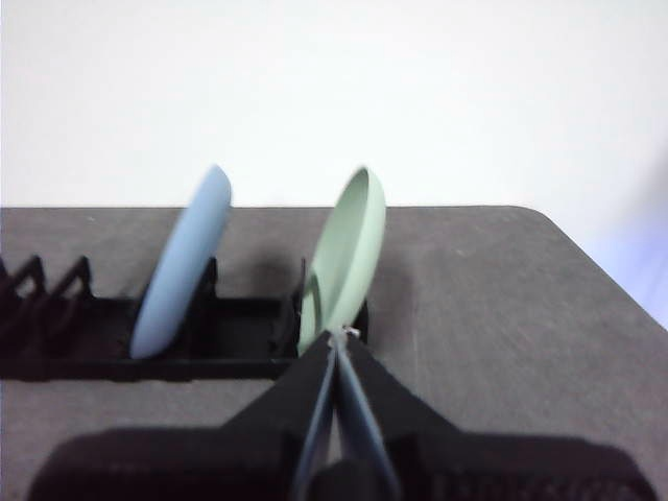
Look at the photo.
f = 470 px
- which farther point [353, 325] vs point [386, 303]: point [386, 303]
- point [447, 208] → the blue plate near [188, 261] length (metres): 0.56
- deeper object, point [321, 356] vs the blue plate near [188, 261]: blue plate near [188, 261]
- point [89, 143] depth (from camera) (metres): 0.75
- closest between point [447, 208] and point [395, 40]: point [395, 40]
